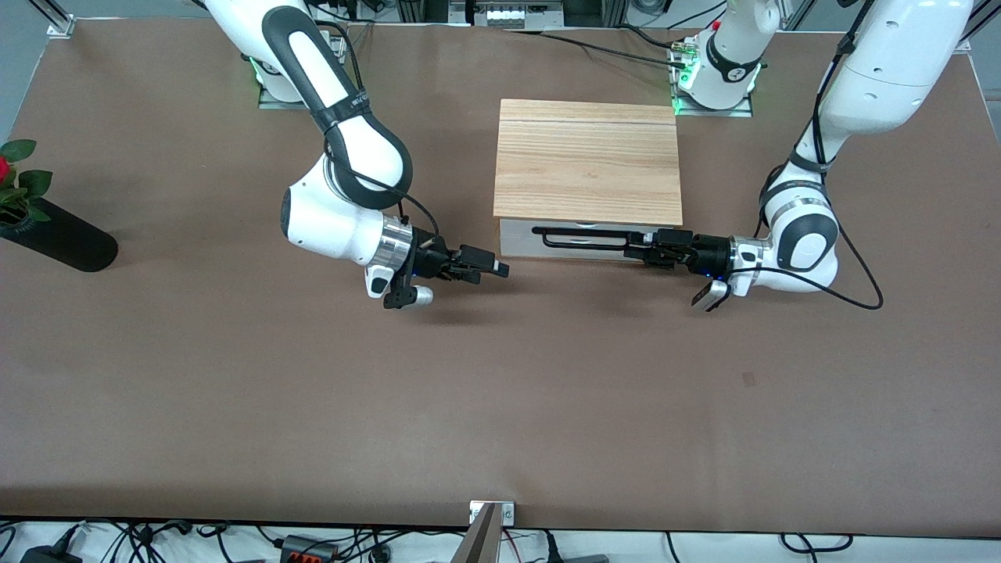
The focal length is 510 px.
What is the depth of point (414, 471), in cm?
99.4
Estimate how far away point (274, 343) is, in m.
1.077
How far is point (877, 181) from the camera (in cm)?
119.5
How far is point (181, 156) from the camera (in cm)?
122.1
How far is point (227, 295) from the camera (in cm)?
111.0
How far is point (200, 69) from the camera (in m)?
1.306
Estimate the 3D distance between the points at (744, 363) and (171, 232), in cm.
128.9
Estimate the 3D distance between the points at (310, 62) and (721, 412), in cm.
94.4
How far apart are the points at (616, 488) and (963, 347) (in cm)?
79.1
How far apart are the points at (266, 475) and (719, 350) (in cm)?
94.4
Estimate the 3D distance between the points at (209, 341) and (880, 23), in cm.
125.6
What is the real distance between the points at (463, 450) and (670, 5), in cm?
215.0
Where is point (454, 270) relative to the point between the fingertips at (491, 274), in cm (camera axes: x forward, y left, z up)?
-6.9, 5.8, 0.5
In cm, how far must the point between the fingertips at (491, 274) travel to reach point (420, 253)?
16.0
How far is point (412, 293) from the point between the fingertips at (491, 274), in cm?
19.2
